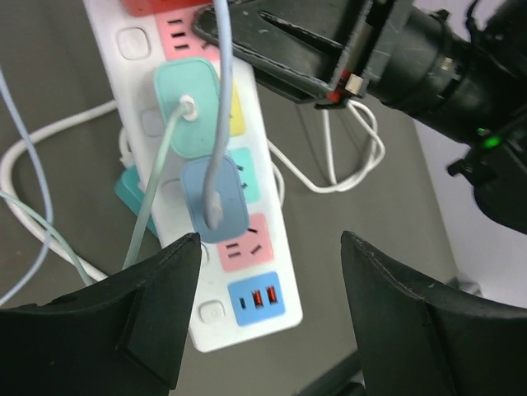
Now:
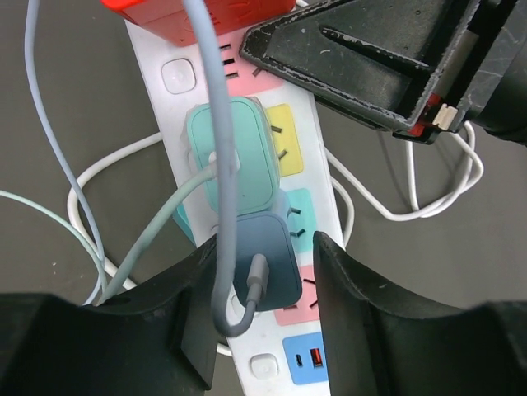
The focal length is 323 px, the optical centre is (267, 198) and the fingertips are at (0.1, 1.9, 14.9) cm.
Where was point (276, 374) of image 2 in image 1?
[222, 318]
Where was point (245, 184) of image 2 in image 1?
[203, 131]
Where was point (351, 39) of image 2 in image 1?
[283, 22]
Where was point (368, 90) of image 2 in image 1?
[297, 63]
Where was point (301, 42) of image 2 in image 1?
[244, 22]
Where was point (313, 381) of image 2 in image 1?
[255, 321]
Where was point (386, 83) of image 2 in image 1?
[310, 58]
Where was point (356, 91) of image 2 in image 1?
[289, 63]
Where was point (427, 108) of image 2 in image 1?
[341, 79]
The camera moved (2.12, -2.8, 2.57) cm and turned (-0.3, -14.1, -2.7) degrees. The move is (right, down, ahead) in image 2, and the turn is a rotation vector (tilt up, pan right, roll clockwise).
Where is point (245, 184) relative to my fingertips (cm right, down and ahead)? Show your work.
Match in image 1: (203, 131)
Lens distortion: small
Without the rotation = (203, 131) rotated by (0.3, 14.1, 2.7) degrees = (286, 129)
Parallax in y = 129 - 184 = -55 px
Pixels from centre = 129 - 198 = -69 px
Depth = (focal length × move down - pixels from centre × move ahead) / parallax = (323 × (-2.8) - (-69) × 2.57) / (-55) = (-904.4 - (-177.33)) / (-55) = -727.07 / (-55) = 13.2 cm
Right of the camera = (x - centre x) × depth / focal length = (245 - 267) × 13.2 / 323 = -0.9 cm
Down from the camera = (y - centre y) × depth / focal length = (184 - 198) × 13.2 / 323 = -0.6 cm
Offset = (right, down, depth) - fingertips = (-0.9, -0.6, 13.2) - (0.1, 1.9, 14.9) = (-1.0, -2.5, -1.7) cm
Between the fingers? no
